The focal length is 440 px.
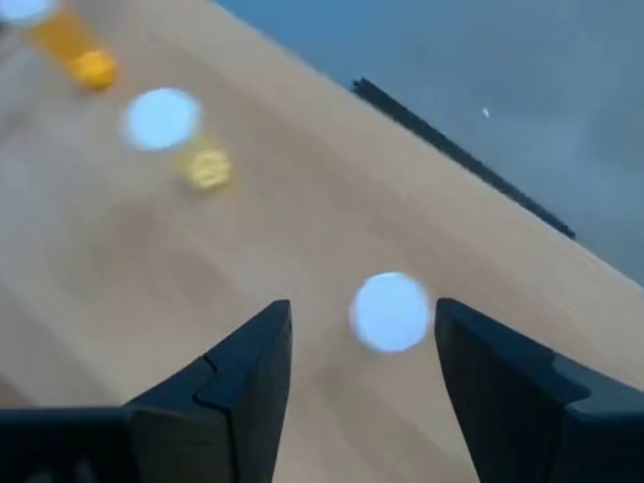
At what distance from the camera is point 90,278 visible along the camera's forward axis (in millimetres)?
228

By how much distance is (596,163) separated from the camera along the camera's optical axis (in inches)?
38.53

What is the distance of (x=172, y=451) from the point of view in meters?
0.042

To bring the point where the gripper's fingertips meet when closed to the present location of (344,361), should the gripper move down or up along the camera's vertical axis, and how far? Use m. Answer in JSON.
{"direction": "down", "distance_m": 0.038}

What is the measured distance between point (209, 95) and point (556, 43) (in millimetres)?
1101

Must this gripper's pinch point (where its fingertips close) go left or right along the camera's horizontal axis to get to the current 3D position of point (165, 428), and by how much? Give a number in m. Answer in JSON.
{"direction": "left", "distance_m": 0.027}

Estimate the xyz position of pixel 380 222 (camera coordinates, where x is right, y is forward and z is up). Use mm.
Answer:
(29, 217, 10)

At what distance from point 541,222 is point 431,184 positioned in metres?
0.056

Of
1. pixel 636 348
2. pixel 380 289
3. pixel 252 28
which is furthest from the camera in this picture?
pixel 252 28

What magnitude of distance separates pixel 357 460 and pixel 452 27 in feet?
3.734

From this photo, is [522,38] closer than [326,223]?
No

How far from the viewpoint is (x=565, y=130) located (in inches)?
39.44

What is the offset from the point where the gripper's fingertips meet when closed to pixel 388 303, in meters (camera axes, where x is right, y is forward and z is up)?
(0.010, 0.040, -0.003)

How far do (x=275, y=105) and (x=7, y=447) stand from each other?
22.0cm

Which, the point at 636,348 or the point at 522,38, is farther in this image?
the point at 522,38

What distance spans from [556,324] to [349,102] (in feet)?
0.492

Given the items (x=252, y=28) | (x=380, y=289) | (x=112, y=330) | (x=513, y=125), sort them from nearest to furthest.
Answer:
1. (x=380, y=289)
2. (x=112, y=330)
3. (x=252, y=28)
4. (x=513, y=125)

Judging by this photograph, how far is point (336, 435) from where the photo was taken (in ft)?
0.655

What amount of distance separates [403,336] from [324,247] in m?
0.082

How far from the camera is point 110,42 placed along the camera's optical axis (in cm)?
26.2

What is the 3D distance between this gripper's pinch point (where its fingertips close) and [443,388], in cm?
11.1

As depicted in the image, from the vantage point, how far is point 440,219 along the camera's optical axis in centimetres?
21.4

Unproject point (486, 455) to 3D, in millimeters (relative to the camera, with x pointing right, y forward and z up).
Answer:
(31, 80, -40)

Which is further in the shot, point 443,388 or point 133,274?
point 133,274

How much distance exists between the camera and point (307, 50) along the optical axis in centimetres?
111.7

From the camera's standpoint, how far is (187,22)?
0.260 metres

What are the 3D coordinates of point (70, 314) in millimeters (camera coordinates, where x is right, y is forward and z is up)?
(-129, 225, -38)
